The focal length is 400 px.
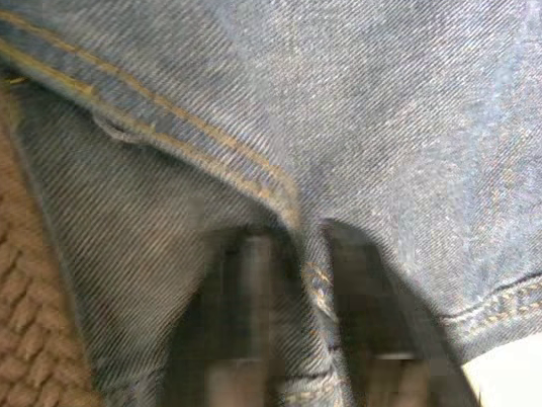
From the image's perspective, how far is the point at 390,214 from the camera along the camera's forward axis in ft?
0.358

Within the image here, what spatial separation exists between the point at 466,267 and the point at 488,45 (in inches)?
2.55

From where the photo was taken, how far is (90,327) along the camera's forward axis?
7.8 cm

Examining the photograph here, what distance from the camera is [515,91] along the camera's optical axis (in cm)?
11.9

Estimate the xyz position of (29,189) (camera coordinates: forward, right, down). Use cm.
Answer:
(6.8, -4.2, -0.2)

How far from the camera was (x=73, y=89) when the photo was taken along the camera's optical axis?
0.069 m

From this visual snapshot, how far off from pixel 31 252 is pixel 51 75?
0.030 metres

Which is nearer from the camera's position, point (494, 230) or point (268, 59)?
point (268, 59)

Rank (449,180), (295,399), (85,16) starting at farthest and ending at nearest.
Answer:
1. (449,180)
2. (295,399)
3. (85,16)

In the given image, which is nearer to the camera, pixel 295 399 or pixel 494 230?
pixel 295 399

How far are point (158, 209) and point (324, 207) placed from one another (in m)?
0.040

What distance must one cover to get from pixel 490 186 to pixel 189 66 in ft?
0.318

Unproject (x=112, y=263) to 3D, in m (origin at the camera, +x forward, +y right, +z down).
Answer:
(0.080, -0.032, 0.012)

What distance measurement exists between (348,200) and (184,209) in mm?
43

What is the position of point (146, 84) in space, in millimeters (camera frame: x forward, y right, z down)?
(73, -23, -22)

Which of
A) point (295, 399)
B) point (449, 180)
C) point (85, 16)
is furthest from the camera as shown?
point (449, 180)

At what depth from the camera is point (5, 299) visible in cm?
6.4

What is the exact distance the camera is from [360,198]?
10.4 cm

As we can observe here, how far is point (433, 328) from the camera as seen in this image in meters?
0.066

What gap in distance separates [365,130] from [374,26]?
0.081ft

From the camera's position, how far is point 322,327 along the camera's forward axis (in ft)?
0.302

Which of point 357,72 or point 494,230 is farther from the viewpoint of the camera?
point 494,230

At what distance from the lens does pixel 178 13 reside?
0.236 feet
